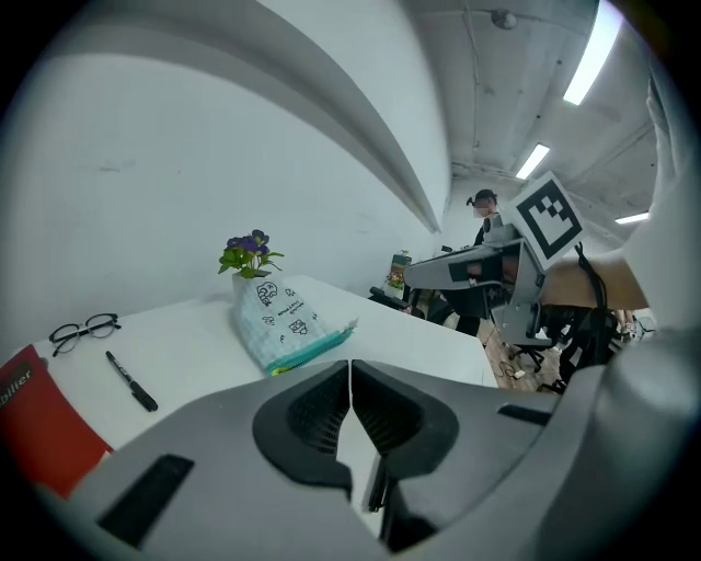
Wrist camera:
Prompt: So is the spot at pixel column 208, row 322 further from the camera than 200 mm, would you say?
Response: Yep

Prompt: Is the camera more than 600 mm away from the spot at pixel column 240, row 159?
Response: Nope

Prompt: Which of these two is further from the camera: the spot at pixel column 234, row 205, the spot at pixel column 277, row 272?
Response: The spot at pixel column 277, row 272

Prompt: Pick the nearer of the spot at pixel column 357, row 231 and the spot at pixel column 210, row 192.
Response: The spot at pixel column 210, row 192

